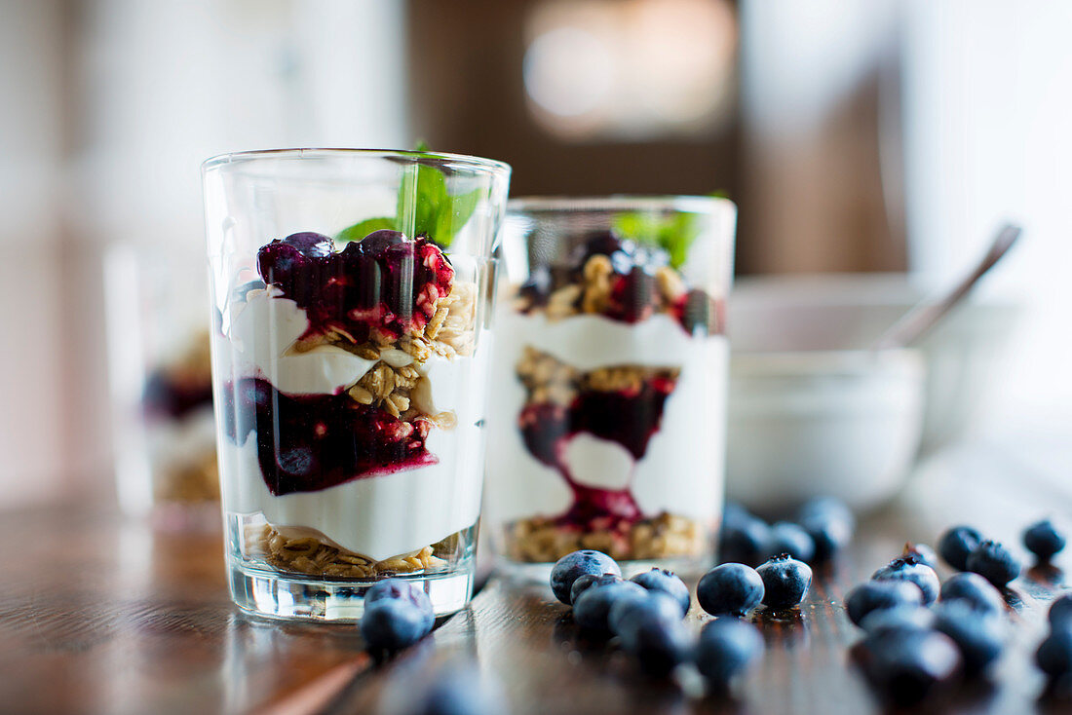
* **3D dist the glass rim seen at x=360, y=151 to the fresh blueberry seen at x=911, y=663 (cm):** 16
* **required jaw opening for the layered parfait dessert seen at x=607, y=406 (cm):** 6
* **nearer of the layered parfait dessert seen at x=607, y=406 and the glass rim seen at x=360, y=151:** glass rim
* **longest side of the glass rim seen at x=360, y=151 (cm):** 7
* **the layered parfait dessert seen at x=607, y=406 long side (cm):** 9
